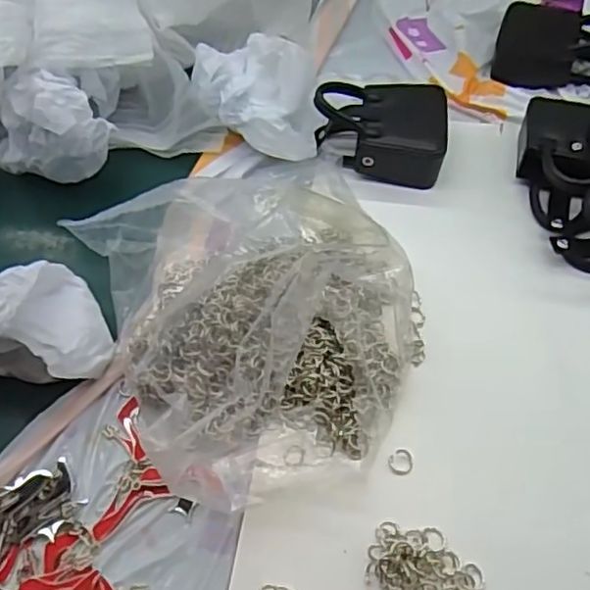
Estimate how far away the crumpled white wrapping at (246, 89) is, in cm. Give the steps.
Opposite edges: (260, 33), (260, 152)
Real size: about 9.0 cm
Apparent size = 152 - 33 = 119 px
Focal length: about 630 px
Distance = focal length * real size / apparent size = 630 * 9.0 / 119 = 47.6 cm
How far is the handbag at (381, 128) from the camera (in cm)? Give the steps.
Opposite edges: (315, 135), (448, 135)
Real size: about 10.0 cm
Apparent size = 448 - 315 = 133 px
Distance = focal length * real size / apparent size = 630 * 10.0 / 133 = 47.4 cm
